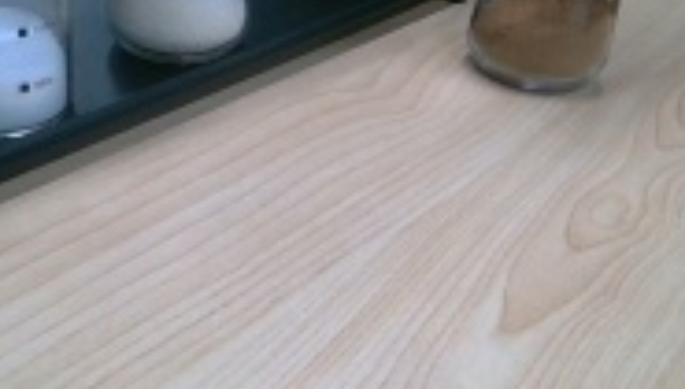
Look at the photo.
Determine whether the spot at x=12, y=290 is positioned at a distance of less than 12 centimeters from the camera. no
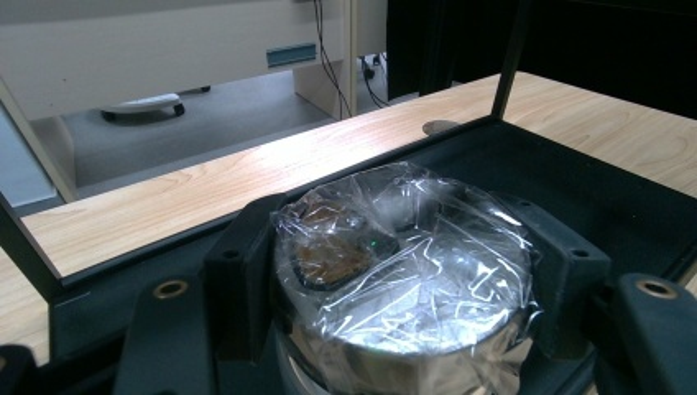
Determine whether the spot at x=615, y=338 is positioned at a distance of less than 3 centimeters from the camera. no
